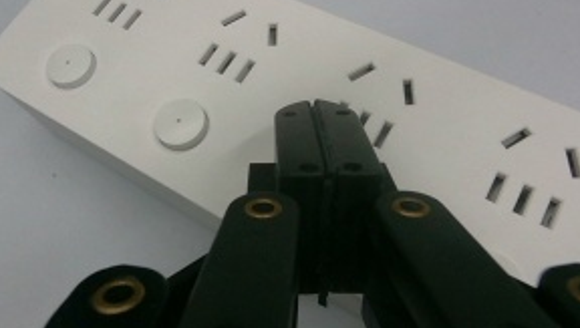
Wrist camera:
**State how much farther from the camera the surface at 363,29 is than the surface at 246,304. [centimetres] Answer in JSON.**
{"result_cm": 6.8}

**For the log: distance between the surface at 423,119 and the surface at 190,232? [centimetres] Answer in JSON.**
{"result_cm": 7.8}

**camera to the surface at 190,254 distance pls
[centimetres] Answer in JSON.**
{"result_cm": 13.6}

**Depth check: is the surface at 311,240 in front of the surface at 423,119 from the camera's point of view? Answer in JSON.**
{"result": true}

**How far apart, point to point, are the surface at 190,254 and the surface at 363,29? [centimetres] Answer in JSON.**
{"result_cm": 8.5}

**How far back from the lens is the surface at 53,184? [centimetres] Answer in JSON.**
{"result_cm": 15.0}

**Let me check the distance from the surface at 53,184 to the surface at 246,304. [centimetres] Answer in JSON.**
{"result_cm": 12.2}

